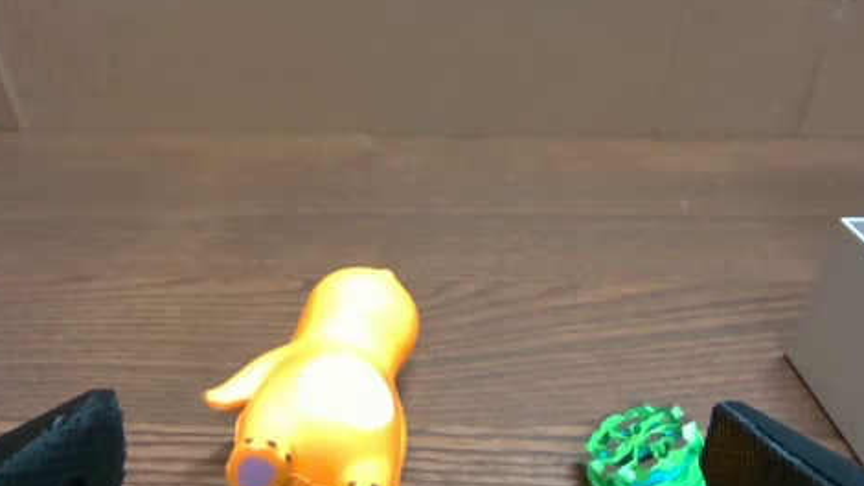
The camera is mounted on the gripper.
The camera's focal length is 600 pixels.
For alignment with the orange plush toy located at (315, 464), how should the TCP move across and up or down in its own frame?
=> 0.036 metres to the left, then 0.100 metres down
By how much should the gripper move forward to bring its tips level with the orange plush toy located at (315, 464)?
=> 0.078 metres
